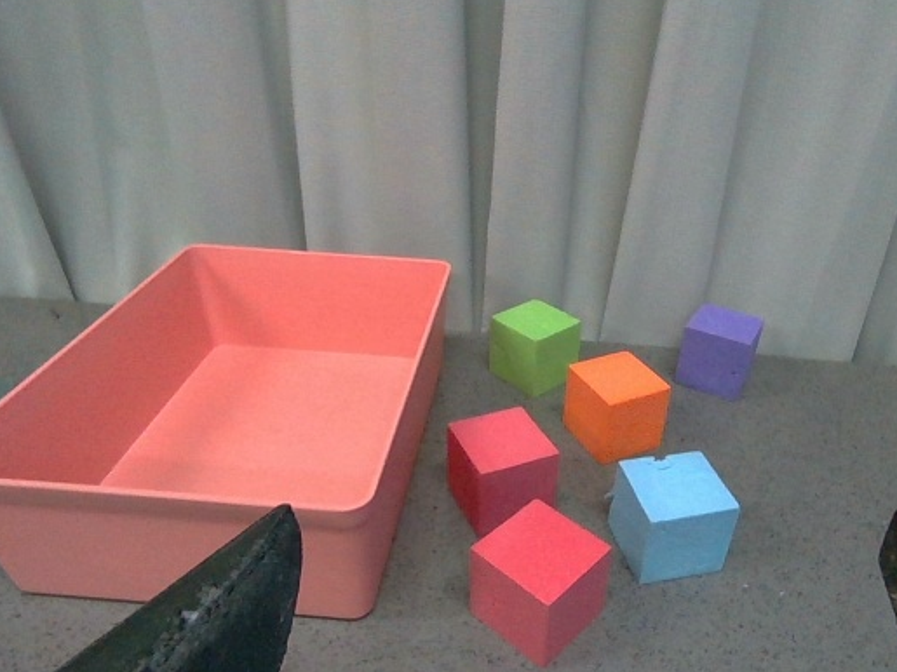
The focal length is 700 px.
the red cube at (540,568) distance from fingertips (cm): 29.5
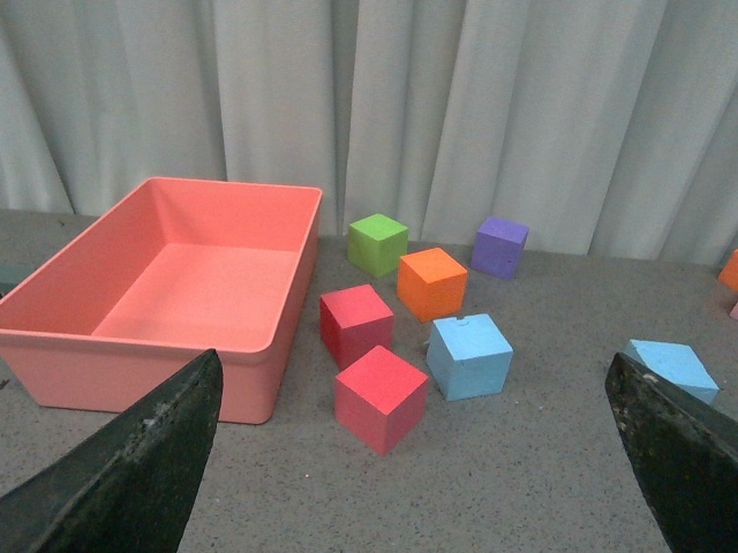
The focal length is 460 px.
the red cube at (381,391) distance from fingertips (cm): 29.6
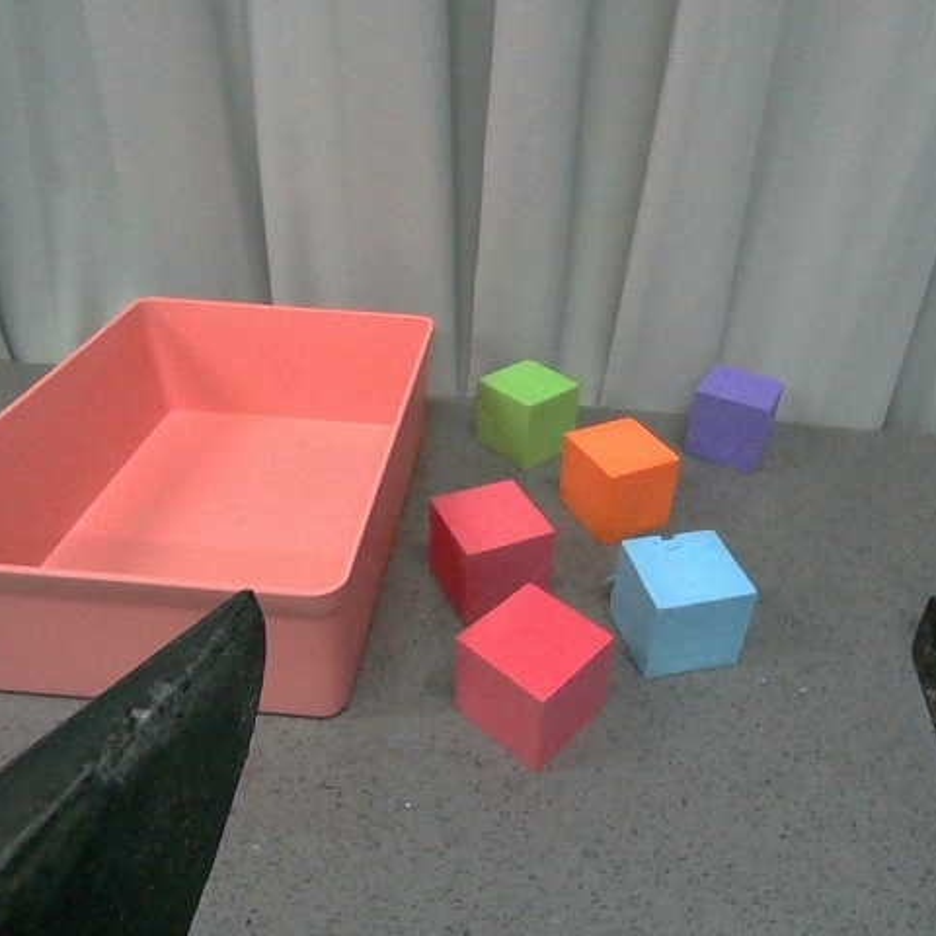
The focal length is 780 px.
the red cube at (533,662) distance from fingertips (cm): 29.5
